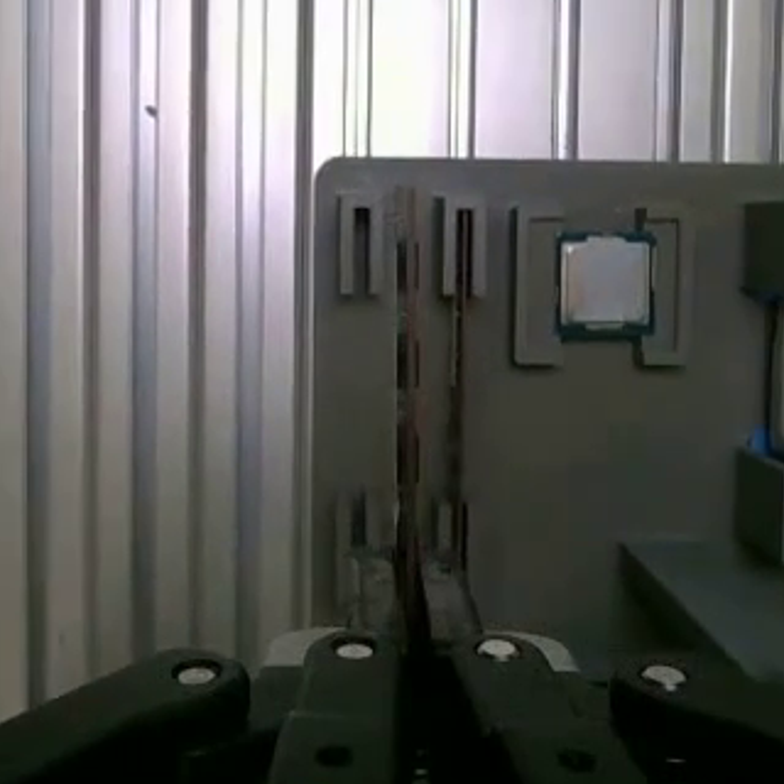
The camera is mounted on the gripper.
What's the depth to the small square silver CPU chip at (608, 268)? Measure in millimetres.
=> About 346 millimetres from the camera.
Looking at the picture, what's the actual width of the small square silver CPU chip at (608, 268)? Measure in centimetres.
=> That'd be about 3.4 centimetres.
